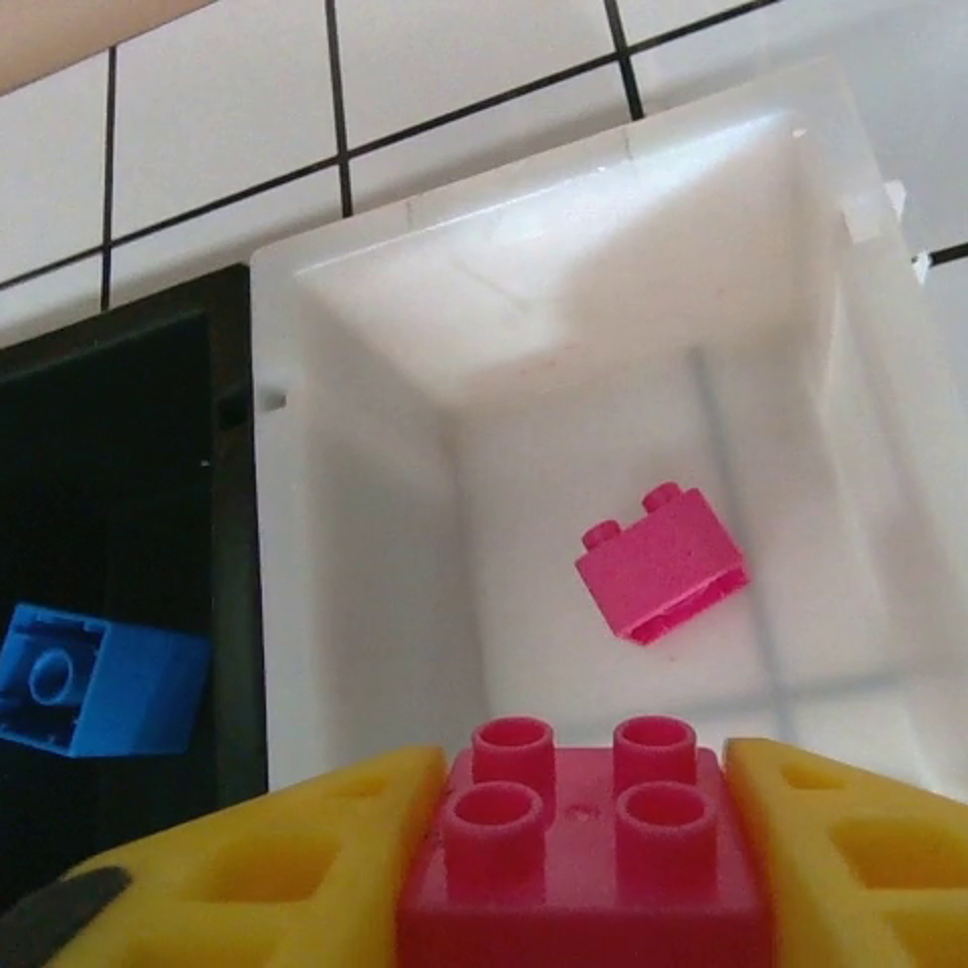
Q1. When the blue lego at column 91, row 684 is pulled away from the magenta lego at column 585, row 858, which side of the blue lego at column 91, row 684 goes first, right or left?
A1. left

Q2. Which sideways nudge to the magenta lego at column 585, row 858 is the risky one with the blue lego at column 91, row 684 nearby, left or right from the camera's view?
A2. left

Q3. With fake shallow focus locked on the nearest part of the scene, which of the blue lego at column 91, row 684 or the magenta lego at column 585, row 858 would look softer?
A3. the blue lego

